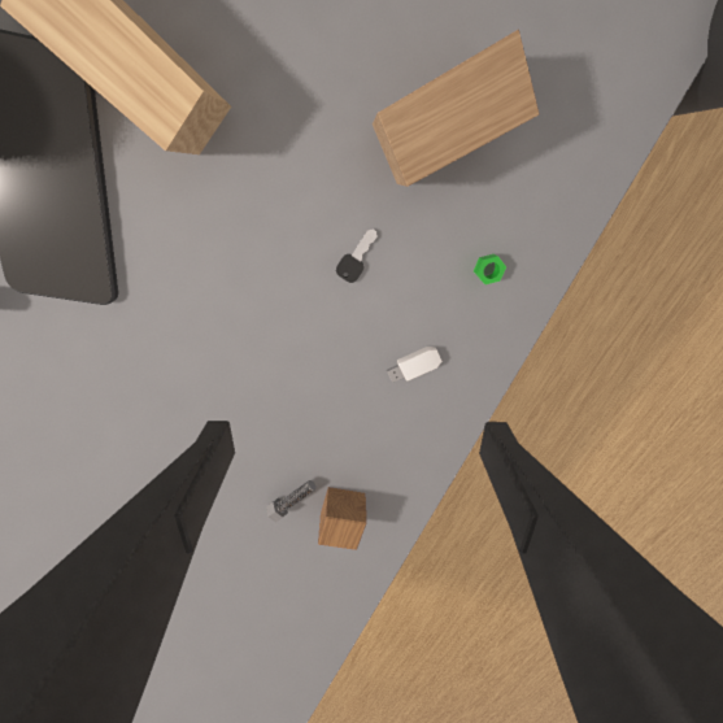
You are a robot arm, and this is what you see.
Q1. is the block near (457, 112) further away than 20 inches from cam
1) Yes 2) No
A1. 2

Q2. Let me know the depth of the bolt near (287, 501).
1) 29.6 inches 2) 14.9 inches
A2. 2

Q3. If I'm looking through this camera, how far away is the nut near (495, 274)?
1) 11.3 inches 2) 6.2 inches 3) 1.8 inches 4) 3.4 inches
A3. 1

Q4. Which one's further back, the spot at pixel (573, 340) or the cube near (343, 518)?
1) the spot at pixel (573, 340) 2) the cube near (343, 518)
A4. 1

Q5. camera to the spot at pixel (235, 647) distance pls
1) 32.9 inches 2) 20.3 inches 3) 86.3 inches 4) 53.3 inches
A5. 2

